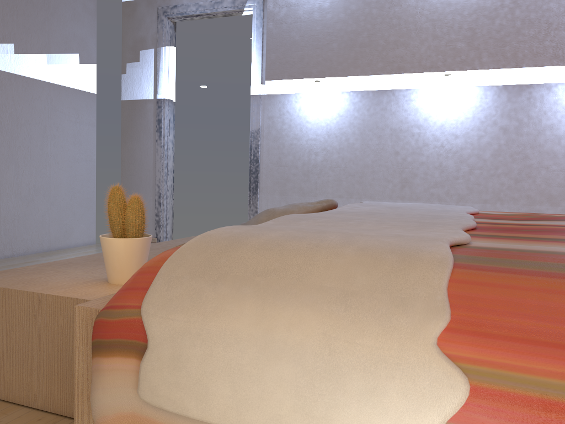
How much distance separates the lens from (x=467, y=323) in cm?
67

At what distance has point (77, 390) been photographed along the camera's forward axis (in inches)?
36.7

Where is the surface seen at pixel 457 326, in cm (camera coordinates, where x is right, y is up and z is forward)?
(24, -16, 67)

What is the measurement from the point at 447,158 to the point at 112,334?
3.17 meters

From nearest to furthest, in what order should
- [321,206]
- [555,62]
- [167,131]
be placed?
1. [321,206]
2. [555,62]
3. [167,131]

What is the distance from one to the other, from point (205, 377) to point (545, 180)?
10.7 ft

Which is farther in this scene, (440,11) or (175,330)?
(440,11)

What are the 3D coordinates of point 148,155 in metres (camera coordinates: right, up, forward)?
(-1.23, 0.52, 4.48)

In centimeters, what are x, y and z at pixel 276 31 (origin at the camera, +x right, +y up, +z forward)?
(-5, 138, 374)

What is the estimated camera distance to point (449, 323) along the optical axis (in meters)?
0.67

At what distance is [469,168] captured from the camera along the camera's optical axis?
3.50m

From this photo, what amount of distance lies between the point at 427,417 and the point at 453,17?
323cm

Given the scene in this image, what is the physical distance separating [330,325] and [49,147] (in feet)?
12.1

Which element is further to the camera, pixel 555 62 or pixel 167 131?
pixel 167 131

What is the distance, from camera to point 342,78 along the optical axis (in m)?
3.64

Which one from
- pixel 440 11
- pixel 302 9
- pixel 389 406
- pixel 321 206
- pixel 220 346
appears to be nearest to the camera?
pixel 389 406

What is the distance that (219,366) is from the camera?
0.74m

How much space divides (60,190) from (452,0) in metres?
3.24

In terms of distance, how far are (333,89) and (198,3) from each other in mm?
1455

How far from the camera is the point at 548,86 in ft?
10.8

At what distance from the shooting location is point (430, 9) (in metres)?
3.34

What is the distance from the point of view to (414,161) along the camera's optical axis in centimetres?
364

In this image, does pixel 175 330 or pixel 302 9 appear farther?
pixel 302 9
